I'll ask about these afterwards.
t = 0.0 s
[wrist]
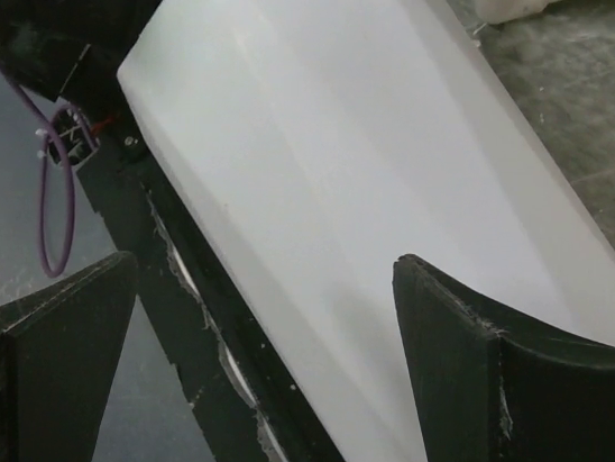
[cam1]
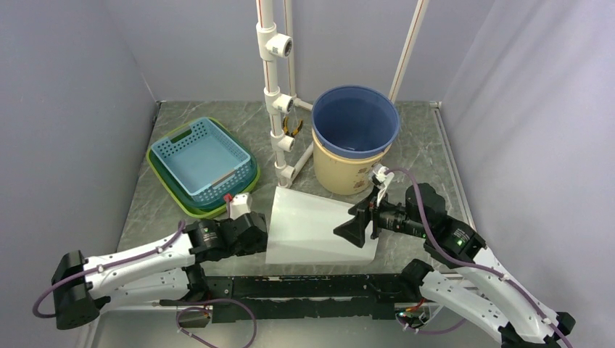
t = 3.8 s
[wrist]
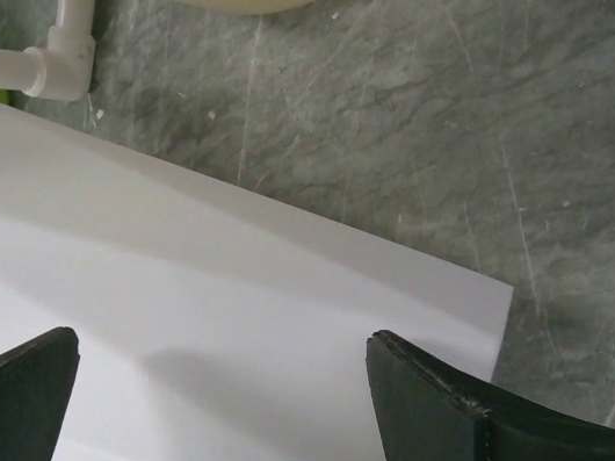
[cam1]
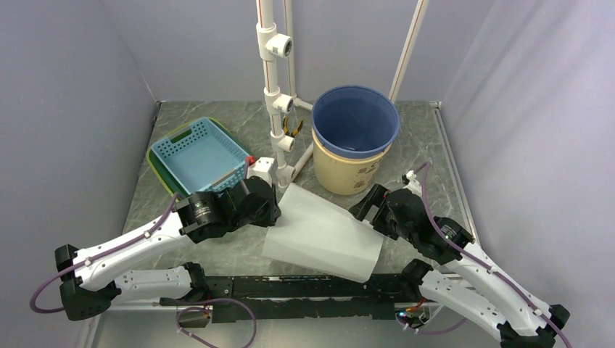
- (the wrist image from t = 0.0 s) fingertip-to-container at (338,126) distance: 8.8 centimetres.
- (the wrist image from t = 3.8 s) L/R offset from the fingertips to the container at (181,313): Left: 1.6 centimetres.
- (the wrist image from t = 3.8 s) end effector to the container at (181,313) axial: 2.5 centimetres.
